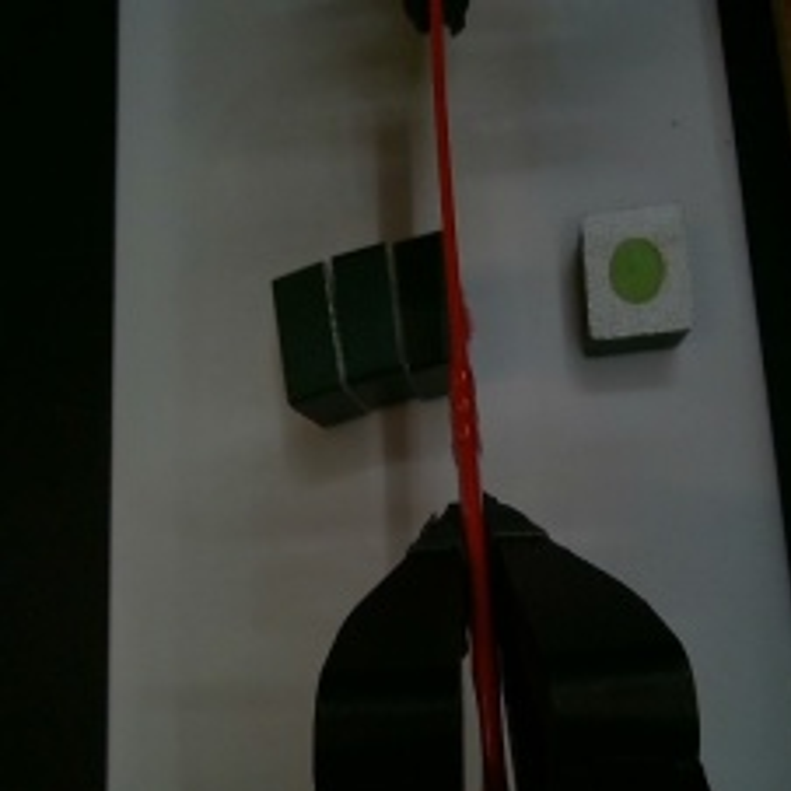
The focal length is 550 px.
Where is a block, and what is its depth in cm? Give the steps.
Position in the image: (635, 267)
Edges: (586, 281), (688, 277)
Size in the image = √((688 - 586)² + (281 - 277)²) = 102 px
Real size ≈ 3.8 cm
Depth = focal length · real size / size in the image = 550 · 3.8 / 102 = 20.5 cm
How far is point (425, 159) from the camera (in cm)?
24.5
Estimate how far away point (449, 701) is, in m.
0.071
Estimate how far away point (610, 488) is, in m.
0.218
